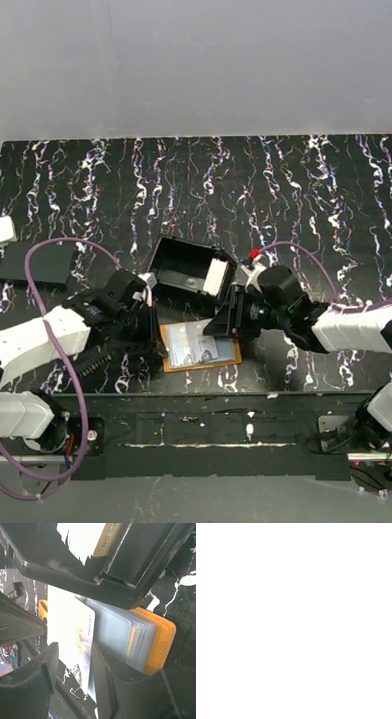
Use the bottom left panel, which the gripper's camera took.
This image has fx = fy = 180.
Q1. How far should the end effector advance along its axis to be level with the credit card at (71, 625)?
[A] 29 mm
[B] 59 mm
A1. A

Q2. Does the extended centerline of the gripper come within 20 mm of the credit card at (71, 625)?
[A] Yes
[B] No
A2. A

